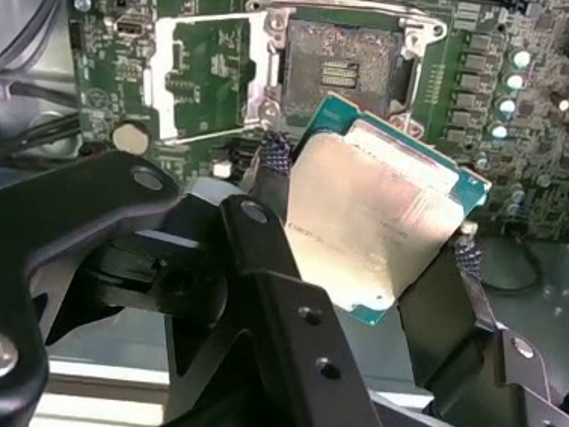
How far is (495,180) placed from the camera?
13.83 inches

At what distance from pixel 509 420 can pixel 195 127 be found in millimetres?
283

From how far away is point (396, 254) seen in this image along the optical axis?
14.9cm

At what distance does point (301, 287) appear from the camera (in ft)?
0.299

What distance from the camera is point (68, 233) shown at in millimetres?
85

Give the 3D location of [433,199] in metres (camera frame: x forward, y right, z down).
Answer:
(0.140, 0.035, -0.003)

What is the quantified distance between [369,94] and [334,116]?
199mm

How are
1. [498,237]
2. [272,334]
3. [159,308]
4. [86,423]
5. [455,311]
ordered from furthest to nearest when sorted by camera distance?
[498,237] > [86,423] > [455,311] > [159,308] > [272,334]

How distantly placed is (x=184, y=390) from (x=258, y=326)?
0.024m

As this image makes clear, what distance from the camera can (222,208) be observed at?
112 millimetres

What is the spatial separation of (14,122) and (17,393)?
1.137ft

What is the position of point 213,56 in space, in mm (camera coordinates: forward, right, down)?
(327, -37, -83)

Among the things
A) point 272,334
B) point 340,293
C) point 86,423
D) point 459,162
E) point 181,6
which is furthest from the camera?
point 459,162

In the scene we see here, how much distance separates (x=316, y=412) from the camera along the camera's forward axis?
0.068 m

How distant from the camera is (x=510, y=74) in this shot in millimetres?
314

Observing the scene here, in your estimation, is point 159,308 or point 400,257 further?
point 400,257

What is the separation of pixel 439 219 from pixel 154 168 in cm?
6.9

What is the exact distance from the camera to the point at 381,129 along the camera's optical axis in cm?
13.7

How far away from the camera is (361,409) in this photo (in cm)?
7.3

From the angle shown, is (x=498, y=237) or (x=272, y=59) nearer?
(x=272, y=59)

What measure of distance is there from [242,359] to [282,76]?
256mm

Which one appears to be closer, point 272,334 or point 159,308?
point 272,334

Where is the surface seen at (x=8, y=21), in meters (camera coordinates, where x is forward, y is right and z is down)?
(0.340, -0.150, -0.104)
